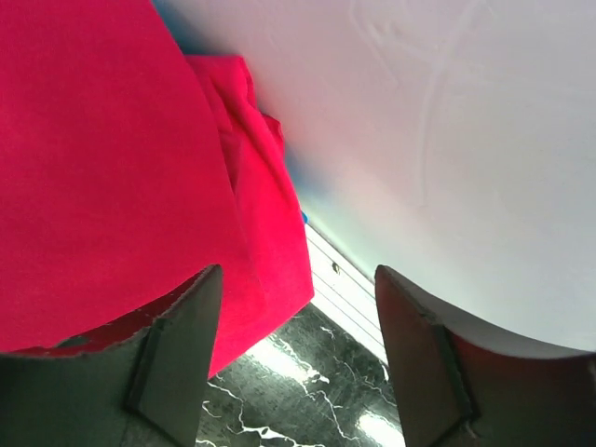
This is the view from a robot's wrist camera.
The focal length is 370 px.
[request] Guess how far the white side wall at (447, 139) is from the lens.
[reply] About 5.6 inches
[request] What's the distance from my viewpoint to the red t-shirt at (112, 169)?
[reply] About 7.0 inches
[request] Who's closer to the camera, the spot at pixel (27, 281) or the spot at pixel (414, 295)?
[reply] The spot at pixel (414, 295)
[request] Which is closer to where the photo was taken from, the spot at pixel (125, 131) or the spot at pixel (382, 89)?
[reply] The spot at pixel (382, 89)
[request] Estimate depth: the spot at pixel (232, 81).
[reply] About 7.7 inches
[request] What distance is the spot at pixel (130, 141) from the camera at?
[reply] About 7.1 inches
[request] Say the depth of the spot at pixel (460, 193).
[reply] About 6.4 inches
